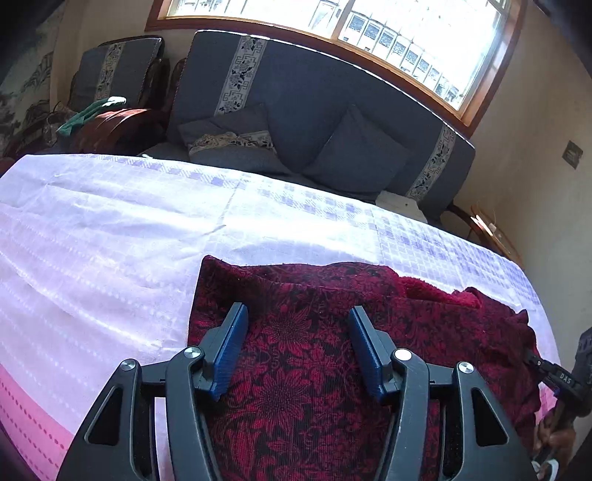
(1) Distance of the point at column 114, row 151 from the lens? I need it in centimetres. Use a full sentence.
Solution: The point at column 114, row 151 lies at roughly 47cm from the camera.
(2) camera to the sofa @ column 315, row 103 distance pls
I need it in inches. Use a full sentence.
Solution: Along the camera's viewing axis, the sofa @ column 315, row 103 is 32in out.
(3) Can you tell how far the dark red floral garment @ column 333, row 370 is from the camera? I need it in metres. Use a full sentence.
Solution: The estimated depth of the dark red floral garment @ column 333, row 370 from the camera is 0.10m.
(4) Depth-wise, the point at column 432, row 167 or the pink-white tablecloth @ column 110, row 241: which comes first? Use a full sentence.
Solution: For the point at column 432, row 167 versus the pink-white tablecloth @ column 110, row 241, closer to the camera is the pink-white tablecloth @ column 110, row 241.
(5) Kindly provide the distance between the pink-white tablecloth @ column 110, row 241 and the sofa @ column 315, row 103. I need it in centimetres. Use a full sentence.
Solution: distance from the pink-white tablecloth @ column 110, row 241 to the sofa @ column 315, row 103 is roughly 94cm
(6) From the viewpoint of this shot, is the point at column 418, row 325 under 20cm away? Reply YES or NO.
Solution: YES
